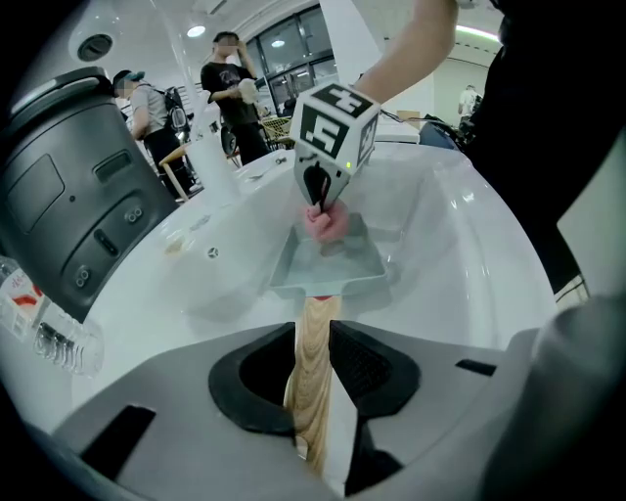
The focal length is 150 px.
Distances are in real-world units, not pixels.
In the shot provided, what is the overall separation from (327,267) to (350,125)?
0.210 m

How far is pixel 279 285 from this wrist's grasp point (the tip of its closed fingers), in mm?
131

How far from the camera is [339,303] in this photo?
0.477 feet

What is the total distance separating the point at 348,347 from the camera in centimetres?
7.3

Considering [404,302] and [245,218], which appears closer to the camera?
[404,302]

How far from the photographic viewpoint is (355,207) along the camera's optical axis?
0.337m

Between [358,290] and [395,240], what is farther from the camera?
[395,240]

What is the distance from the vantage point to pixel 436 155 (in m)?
0.217

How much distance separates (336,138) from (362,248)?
20.6cm

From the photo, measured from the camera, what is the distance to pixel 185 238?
185 millimetres

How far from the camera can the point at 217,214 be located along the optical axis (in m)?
0.211

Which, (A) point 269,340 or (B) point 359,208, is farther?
(B) point 359,208

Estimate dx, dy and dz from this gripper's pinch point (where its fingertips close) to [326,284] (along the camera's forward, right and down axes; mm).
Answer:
(65, 6, -11)

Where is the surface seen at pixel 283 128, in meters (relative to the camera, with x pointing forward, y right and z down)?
(1.696, -0.439, -1.677)

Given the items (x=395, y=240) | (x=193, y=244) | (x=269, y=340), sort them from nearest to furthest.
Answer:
1. (x=269, y=340)
2. (x=193, y=244)
3. (x=395, y=240)

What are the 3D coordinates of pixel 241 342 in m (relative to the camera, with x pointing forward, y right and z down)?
(0.070, -0.042, 0.053)

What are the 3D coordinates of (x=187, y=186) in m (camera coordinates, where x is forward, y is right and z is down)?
(0.804, -0.899, -0.443)

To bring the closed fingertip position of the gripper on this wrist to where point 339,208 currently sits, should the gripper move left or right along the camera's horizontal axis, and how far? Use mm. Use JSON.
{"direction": "right", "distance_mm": 39}

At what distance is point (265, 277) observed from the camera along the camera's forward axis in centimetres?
28.5

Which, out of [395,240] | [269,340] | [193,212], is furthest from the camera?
[395,240]

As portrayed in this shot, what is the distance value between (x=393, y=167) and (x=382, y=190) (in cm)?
5.2

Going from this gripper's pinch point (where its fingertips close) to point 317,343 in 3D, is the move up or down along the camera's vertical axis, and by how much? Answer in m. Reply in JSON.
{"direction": "down", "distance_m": 0.022}

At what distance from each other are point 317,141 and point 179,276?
0.245 m

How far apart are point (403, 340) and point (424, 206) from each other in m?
0.249

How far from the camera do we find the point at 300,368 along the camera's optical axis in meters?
0.088

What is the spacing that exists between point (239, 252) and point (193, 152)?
0.179 metres

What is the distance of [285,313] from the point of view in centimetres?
23.3
